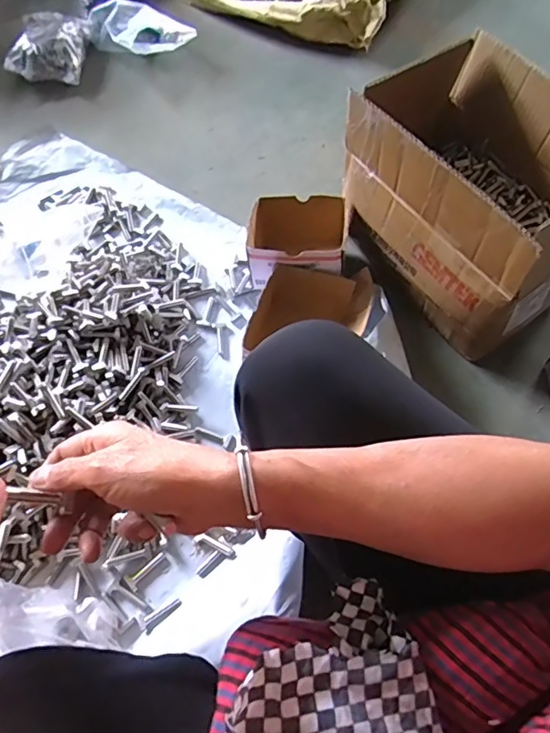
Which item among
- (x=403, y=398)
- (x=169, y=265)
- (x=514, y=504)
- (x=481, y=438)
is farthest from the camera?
(x=169, y=265)

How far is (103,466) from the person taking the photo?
11.63 inches

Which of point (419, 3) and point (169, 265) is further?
point (419, 3)

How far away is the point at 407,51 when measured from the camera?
1.17 meters

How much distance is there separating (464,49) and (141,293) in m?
0.59

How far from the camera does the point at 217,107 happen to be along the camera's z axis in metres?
1.06

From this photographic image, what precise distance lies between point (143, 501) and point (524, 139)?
0.74 meters

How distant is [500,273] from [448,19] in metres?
0.83

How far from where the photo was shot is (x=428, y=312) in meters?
0.80

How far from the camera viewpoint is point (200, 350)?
2.631ft

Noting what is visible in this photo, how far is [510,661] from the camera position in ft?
1.00

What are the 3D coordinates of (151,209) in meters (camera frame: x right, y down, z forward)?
(-0.219, -0.280, 0.936)

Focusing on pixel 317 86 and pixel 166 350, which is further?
pixel 317 86

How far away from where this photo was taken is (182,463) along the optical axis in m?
0.29

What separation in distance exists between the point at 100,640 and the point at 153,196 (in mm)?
708

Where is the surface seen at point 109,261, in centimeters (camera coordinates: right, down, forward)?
(-26.4, -16.9, 84.7)

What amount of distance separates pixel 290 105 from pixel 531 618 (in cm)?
101.4

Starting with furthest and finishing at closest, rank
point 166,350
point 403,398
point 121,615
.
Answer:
point 166,350, point 121,615, point 403,398

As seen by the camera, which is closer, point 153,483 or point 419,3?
point 153,483

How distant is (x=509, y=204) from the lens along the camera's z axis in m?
0.77

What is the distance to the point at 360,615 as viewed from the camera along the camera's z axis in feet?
1.09

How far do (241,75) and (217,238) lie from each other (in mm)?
422

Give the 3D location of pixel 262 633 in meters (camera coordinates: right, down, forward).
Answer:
(-0.007, 0.170, 0.332)
